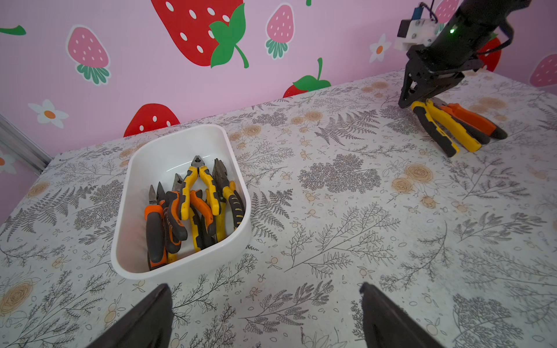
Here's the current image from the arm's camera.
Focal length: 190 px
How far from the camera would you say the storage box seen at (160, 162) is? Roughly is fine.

That's 35 cm.

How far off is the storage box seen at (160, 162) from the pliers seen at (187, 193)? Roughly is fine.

Around 13 cm.

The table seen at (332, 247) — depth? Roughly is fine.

I'd say 25 cm.

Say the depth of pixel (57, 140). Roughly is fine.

46 cm or so.

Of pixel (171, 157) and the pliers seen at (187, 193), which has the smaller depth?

It looks like the pliers seen at (187, 193) is nearer.

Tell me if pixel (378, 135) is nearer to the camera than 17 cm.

No

